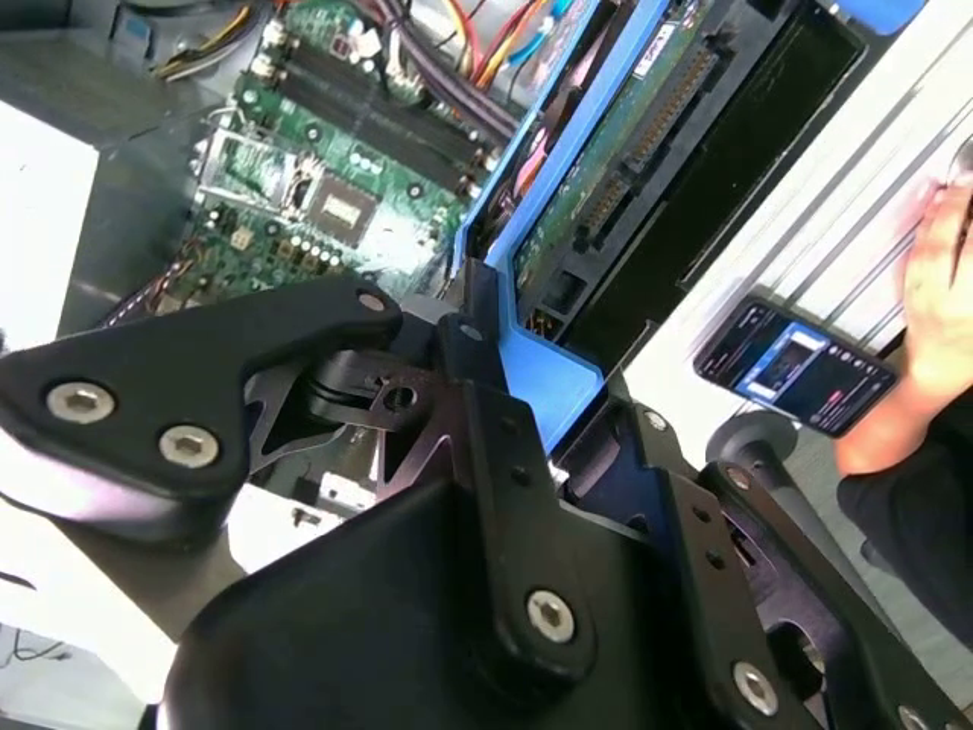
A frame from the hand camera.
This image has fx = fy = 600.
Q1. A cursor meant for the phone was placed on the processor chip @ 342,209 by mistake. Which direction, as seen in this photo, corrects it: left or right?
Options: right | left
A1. right

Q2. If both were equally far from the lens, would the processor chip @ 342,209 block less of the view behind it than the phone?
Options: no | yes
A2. yes

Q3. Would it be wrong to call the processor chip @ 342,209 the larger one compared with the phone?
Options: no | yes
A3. yes

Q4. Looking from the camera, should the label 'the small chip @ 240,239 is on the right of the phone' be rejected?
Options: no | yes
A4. yes

